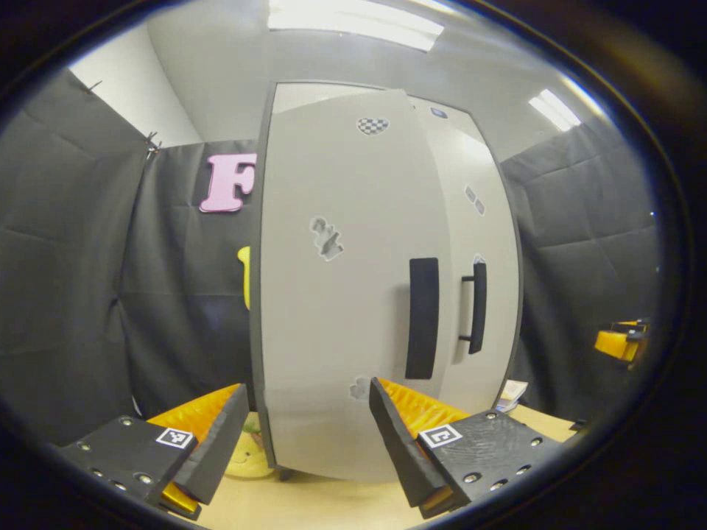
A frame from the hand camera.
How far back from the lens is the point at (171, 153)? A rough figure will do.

About 86 centimetres.

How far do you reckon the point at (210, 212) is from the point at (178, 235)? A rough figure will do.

Close to 19 centimetres.

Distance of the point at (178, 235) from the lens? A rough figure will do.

I'd say 82 centimetres.

